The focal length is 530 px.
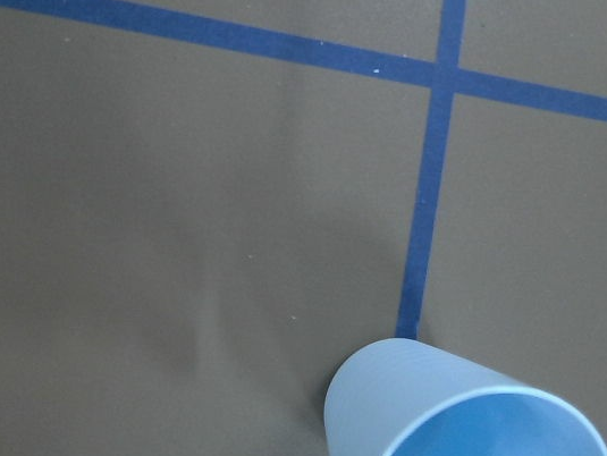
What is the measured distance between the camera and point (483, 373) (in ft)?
0.575

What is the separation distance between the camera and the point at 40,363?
194 millimetres

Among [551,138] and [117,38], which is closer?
[117,38]

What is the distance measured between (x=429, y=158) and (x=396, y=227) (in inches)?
1.22

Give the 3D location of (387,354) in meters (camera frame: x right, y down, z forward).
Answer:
(0.032, 0.048, 0.198)

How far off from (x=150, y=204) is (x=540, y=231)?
161 mm

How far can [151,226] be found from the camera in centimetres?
19.6

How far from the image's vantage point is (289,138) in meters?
0.202

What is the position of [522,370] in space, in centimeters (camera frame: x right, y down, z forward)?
(9.6, 6.2, 22.7)

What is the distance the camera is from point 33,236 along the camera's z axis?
0.624 feet

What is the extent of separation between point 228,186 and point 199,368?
0.070m

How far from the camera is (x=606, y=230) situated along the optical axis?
228 millimetres

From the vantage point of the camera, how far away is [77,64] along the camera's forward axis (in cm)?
18.8

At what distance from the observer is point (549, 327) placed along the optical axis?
22.7 centimetres

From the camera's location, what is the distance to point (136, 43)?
7.50 inches

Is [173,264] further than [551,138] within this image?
No

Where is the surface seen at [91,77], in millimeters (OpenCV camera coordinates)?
(-75, -53, 189)

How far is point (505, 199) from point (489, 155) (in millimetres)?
20

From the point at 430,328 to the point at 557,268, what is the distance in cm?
6.3

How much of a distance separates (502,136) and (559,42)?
0.047 meters

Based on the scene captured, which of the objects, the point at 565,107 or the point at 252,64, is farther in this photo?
the point at 565,107
